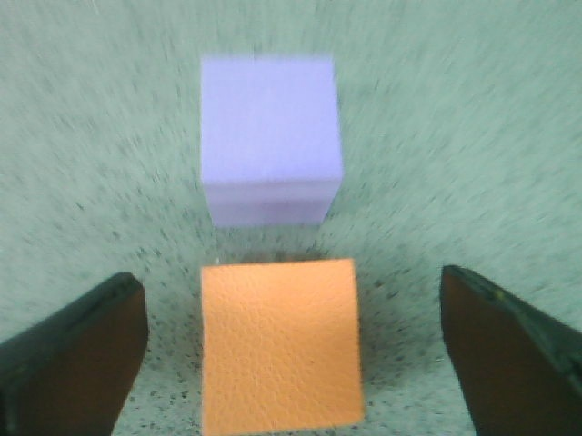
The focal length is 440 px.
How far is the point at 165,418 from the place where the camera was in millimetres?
203

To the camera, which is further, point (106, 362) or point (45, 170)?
point (45, 170)

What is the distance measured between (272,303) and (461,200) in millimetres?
140

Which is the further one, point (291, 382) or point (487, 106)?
point (487, 106)

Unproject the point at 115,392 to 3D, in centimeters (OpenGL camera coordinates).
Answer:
(-3.5, -3.9, -9.0)

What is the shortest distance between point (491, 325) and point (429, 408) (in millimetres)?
151

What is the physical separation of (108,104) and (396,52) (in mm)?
178

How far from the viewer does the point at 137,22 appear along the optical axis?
279mm

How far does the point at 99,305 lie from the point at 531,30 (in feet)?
1.047

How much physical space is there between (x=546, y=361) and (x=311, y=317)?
0.102 meters

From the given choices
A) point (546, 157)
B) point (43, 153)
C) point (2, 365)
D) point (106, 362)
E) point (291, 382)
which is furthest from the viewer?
point (546, 157)

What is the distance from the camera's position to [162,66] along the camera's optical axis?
270mm

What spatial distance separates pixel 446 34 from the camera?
29.3cm

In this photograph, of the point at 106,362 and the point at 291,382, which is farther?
the point at 291,382

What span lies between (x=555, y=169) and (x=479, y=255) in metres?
0.075

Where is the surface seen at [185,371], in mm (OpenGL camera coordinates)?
(-50, -81, -210)

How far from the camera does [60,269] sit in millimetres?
224

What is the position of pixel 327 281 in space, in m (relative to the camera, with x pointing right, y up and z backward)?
(0.014, -0.032, -0.171)

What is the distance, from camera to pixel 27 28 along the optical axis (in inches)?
10.70

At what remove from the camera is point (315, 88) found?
200mm

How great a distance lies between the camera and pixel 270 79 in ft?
0.655

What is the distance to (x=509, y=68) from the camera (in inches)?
11.34

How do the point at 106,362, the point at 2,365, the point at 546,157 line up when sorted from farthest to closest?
the point at 546,157 > the point at 106,362 > the point at 2,365
